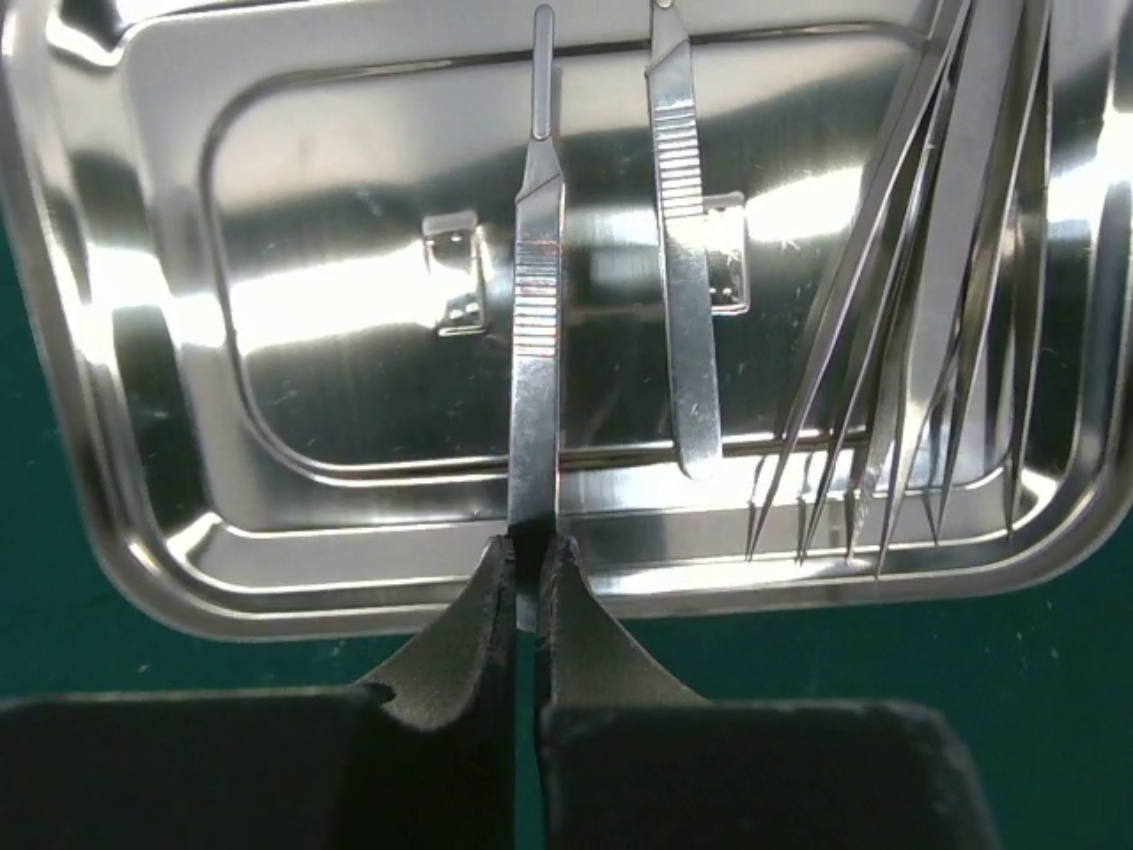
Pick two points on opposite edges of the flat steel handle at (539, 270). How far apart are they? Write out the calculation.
Physical size ≈ 1.0 cm
Edges: (514, 270), (562, 271)
Size in the image = sqrt((562 - 514)^2 + (271 - 270)^2) = 48 px
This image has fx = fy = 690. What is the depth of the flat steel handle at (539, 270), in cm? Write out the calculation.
Depth = focal length * physical size / size in the image = 690 * 1.0 / 48 = 14.4 cm
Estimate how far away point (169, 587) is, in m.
0.180
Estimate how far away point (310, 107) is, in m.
0.154
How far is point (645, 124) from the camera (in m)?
0.153
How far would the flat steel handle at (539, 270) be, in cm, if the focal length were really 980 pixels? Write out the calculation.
Depth = focal length * physical size / size in the image = 980 * 1.0 / 48 = 20.4 cm
